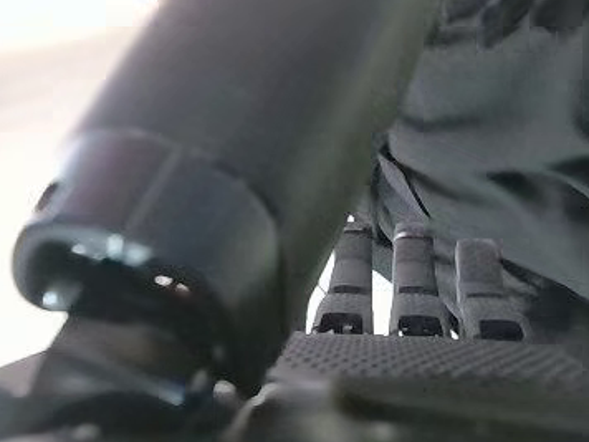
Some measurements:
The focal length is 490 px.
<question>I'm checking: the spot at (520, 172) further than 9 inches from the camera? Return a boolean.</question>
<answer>True</answer>
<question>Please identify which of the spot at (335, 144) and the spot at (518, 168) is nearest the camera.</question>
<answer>The spot at (335, 144) is the nearer one.</answer>
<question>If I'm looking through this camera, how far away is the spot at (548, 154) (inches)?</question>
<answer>Its depth is about 10.9 inches.</answer>
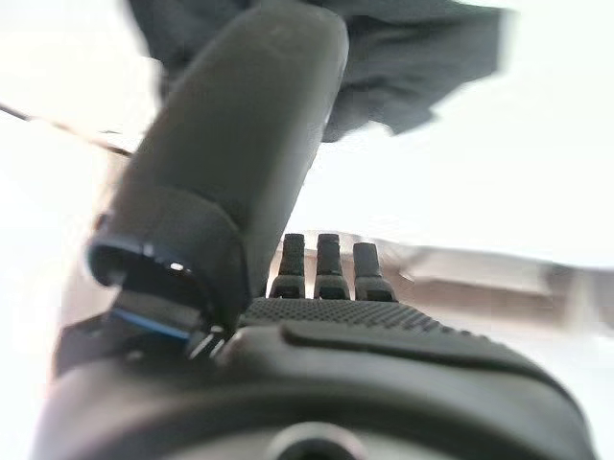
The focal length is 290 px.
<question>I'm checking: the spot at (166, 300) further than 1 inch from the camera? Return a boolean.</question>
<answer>True</answer>
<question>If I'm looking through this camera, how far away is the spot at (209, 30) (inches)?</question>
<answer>Its depth is about 13.3 inches.</answer>
